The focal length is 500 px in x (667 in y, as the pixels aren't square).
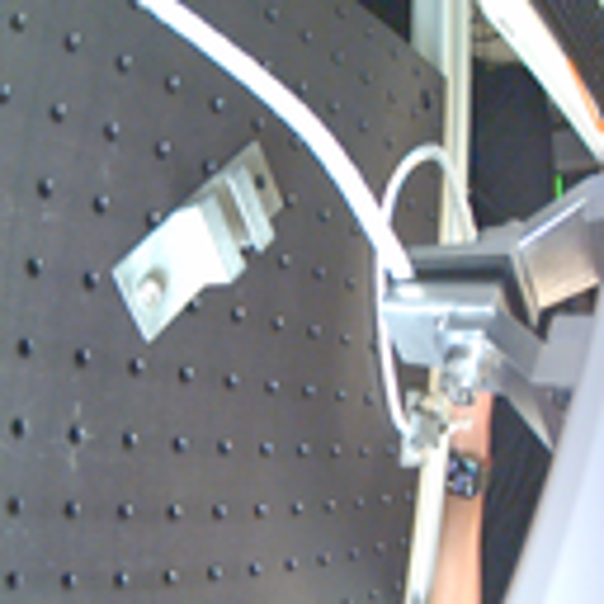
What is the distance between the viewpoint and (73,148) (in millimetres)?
191

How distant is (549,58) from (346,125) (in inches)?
16.15

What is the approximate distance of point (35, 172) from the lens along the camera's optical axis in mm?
181

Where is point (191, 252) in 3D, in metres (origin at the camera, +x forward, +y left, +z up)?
(0.220, 0.048, 0.018)

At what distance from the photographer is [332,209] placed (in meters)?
0.280

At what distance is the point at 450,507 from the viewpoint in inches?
19.44

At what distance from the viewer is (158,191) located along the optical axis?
21.5cm

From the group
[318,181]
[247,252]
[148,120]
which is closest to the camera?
[148,120]

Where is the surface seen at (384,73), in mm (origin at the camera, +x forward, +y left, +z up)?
(309, -55, 113)

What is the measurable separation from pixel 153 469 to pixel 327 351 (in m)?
0.110

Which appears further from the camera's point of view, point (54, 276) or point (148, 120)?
point (148, 120)

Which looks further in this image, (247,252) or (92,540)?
(247,252)

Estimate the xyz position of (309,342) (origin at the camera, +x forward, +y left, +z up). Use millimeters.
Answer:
(270, -5, -15)

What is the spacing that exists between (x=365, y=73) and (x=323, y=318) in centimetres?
12.0

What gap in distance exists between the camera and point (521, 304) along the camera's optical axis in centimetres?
11.7

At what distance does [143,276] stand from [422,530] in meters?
0.251

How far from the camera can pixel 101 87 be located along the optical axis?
0.647ft

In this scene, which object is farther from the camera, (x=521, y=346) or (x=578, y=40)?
(x=578, y=40)

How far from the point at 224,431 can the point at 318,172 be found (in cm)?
11.7

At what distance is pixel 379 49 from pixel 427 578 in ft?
0.969

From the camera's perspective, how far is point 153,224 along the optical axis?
0.706ft

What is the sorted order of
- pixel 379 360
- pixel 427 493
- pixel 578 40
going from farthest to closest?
pixel 578 40
pixel 427 493
pixel 379 360

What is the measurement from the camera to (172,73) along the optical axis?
21.8 centimetres
